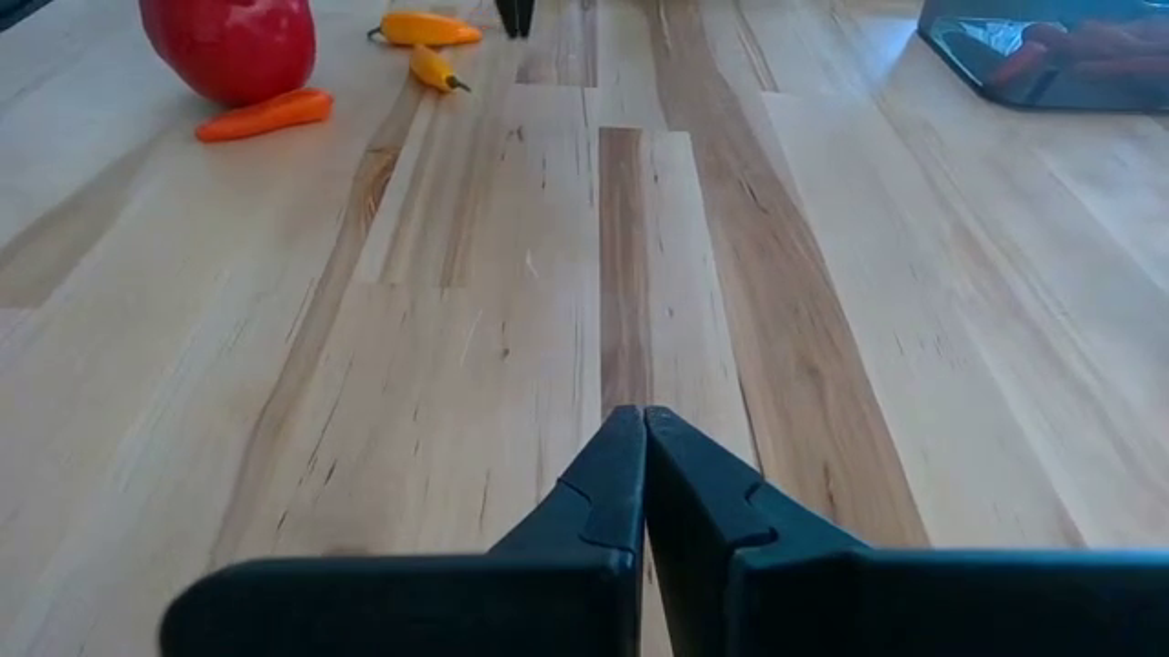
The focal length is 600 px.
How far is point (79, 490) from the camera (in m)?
0.151
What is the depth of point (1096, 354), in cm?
20.6
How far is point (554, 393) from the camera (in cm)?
18.1
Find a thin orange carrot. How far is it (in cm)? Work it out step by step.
Pixel: (302, 106)
Opposite edges: (197, 130), (330, 100)
Span in the image = √((330 − 197)² + (130 − 100)²) = 136 px
Actual span ≈ 5.6 cm
Distance from the camera = focal length × actual span / span in the image = 600 × 5.6 / 136 = 24.7 cm
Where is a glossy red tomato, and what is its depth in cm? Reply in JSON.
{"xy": [238, 44], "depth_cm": 24.0}
